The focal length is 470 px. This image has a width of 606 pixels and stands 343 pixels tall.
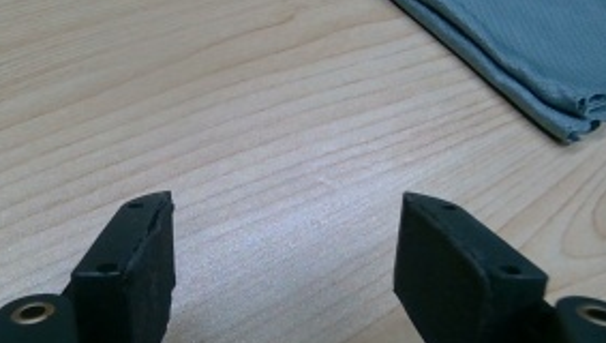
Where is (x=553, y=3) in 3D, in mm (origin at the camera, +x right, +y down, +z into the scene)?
(108, -73, 223)

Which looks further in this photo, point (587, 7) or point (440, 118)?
point (587, 7)

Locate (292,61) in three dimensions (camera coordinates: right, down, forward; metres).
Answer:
(-0.005, -0.041, 0.179)

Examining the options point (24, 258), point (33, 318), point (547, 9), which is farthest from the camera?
point (547, 9)

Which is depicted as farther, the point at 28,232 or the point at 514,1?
the point at 514,1

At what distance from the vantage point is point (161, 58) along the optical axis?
16.9 centimetres

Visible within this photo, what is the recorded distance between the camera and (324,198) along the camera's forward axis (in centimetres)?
14.2

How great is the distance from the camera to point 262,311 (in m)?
0.117

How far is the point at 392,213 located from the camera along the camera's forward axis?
143 millimetres

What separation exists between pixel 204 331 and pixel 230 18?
0.128 meters

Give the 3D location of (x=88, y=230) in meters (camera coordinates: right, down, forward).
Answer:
(-0.059, 0.016, 0.122)

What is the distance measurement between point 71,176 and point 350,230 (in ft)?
0.276

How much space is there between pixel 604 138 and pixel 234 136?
0.130 metres

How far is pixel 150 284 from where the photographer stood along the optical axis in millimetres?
77

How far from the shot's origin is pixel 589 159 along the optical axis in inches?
6.72

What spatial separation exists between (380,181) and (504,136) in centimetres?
5.2

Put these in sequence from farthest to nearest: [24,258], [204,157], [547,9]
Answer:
[547,9], [204,157], [24,258]

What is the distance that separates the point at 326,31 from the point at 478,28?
0.057 meters

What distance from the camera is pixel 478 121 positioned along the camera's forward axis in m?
0.174

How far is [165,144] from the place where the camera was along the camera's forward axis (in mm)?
145

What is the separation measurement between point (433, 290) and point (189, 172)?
82 millimetres

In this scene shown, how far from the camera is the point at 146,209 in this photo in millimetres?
87

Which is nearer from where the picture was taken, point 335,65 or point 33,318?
point 33,318
